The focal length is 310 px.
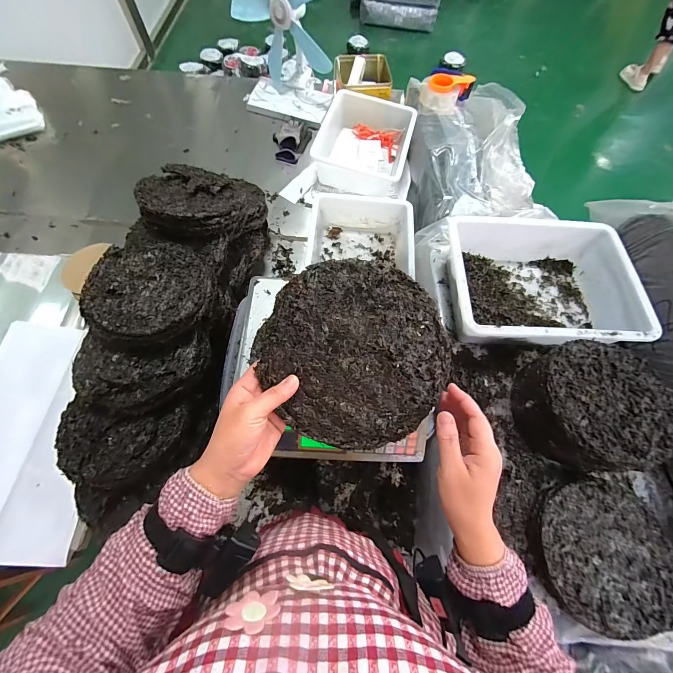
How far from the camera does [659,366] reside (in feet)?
1.992

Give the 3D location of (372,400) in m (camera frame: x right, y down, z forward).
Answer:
(0.040, 0.071, 0.348)

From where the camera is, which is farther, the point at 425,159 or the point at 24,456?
the point at 425,159

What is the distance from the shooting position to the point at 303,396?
345mm

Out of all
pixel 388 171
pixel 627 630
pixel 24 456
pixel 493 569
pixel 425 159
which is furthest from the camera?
pixel 388 171

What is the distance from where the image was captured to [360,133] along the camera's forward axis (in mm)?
1094

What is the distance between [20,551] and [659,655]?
3.640 feet

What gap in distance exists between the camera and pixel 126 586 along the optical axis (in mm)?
277

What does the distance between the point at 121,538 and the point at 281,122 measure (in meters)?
1.303

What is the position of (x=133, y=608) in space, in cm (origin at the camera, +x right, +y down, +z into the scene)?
(-17.7, 23.8, 27.2)

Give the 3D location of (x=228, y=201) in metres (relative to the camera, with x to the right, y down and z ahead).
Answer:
(-0.223, -0.277, 0.640)

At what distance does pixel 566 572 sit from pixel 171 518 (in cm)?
56.0

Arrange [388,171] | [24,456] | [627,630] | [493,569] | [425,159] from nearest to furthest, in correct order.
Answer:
1. [493,569]
2. [627,630]
3. [24,456]
4. [425,159]
5. [388,171]

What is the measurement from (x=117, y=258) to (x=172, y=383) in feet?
0.826

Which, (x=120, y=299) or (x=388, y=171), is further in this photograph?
(x=388, y=171)

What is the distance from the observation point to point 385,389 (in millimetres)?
348

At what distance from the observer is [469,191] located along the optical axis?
2.875 feet

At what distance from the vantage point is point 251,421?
0.995 feet

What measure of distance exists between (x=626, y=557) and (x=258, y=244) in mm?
925

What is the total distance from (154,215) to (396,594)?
0.723m

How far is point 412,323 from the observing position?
343 mm

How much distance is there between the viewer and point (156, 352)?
543 millimetres

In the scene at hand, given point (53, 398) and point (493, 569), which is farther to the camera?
point (53, 398)
